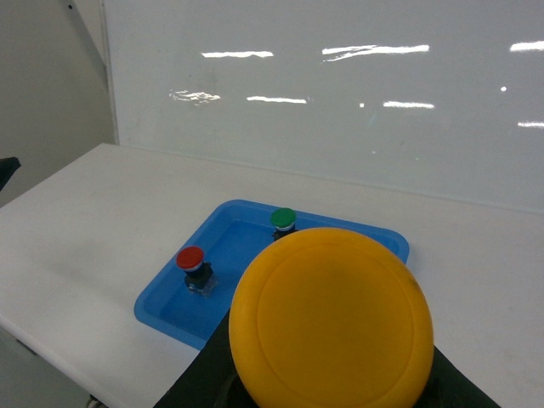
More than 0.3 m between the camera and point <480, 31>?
yes
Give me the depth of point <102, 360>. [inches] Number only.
17.9
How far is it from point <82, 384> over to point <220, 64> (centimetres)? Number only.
63.3
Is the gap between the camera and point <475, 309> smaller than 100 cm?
yes
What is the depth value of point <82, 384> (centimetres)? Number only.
43.8
